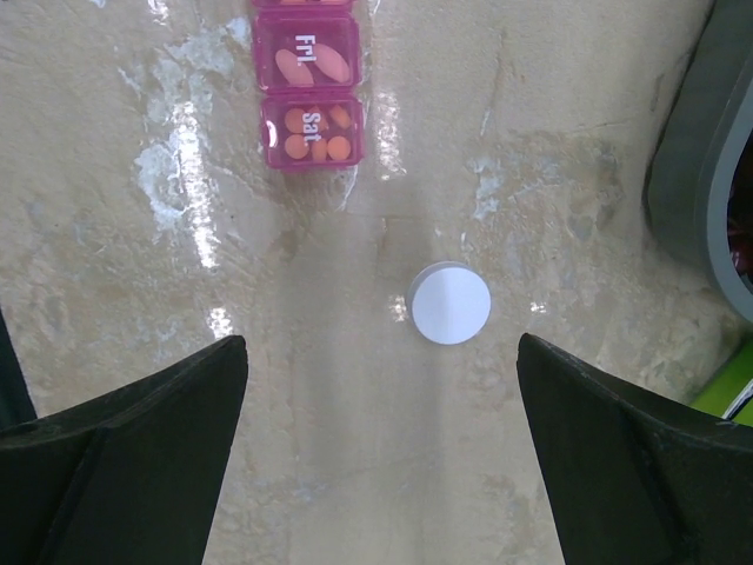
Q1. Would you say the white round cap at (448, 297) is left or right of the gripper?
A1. Right

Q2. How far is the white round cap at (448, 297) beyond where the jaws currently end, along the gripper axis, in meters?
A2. 0.055 m

